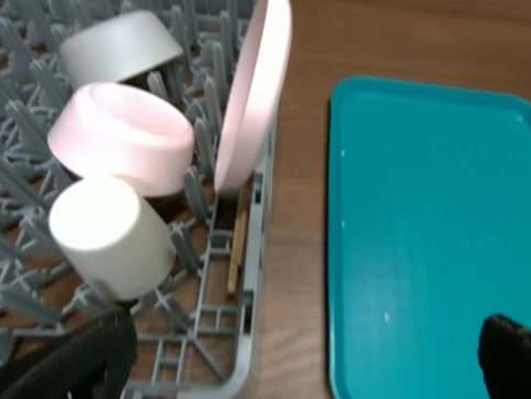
Input: How big is the sideways gap from the hand to the pink bowl located at (121,136), and which way? Answer in cm.
Output: 14.0 cm left
Input: How far does the arm still need to advance before the fingertips are even with the pink bowl located at (121,136)? Answer in cm.
Output: 18.8 cm
